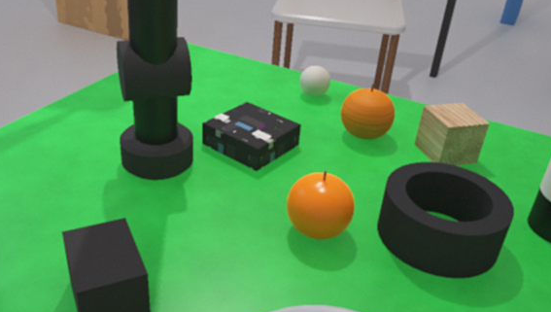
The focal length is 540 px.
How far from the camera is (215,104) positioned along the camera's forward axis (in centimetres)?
71.7

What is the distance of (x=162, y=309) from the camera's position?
41.4cm

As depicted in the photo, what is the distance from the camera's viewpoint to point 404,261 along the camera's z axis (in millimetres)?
481

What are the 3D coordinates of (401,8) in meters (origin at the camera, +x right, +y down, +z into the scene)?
(0.438, -0.514, 1.894)

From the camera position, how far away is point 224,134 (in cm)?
59.6

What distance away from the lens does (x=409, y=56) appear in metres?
2.80

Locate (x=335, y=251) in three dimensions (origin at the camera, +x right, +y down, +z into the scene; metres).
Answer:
(0.054, 0.085, 0.488)

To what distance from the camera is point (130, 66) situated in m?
0.49

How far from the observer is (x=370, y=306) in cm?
43.5

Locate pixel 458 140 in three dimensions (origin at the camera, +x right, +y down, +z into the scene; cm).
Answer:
(20.3, -1.8, 61.0)

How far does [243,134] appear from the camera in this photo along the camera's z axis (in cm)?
59.5

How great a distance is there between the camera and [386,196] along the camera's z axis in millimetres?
492
